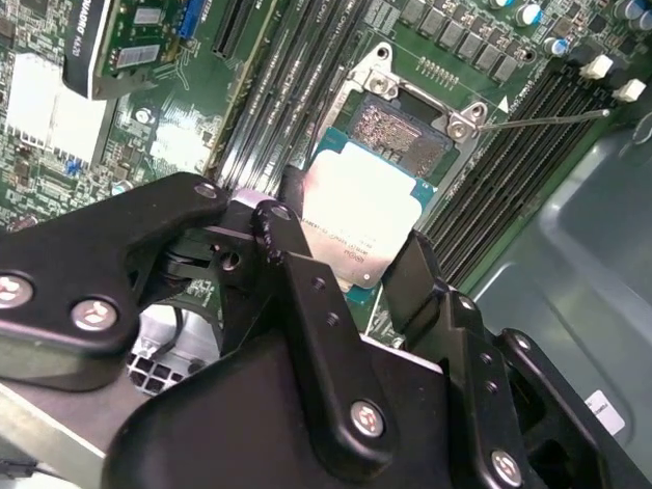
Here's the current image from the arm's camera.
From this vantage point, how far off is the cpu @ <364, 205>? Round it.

0.14 m

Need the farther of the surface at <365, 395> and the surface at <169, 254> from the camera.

the surface at <169, 254>

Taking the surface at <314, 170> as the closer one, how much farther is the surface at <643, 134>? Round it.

0.05 m

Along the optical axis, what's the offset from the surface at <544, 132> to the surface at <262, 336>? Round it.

-0.13 m

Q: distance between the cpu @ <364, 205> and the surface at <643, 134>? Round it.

0.15 m

